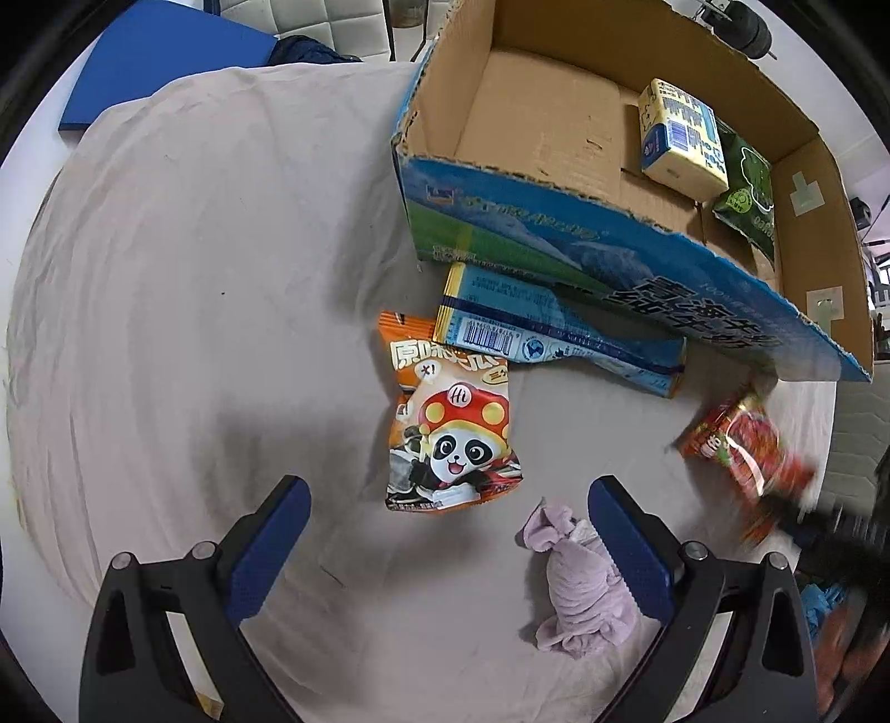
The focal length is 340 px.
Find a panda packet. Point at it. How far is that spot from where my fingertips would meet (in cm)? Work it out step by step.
Where the fingertips would meet: pixel (447, 465), depth ≈ 13.1 cm
Panda packet: pixel (452, 457), depth ≈ 18.3 cm
Ahead = object depth − fingertip depth = 18.3 − 13.1 = 5.2 cm
Right of the fingertips ≈ 0.3 cm
Down from the fingertips ≈ 1.0 cm
Straight-line distance = √(ahead² + right² + down²) = √(5.2² + 0.3² + 1.0²) = 5.3 cm
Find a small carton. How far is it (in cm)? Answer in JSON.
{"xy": [678, 129], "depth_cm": 17.1}
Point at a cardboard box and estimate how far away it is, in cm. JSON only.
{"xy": [517, 134], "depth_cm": 22.6}
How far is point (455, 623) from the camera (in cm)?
20.5
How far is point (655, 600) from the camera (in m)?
0.057
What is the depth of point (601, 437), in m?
0.218
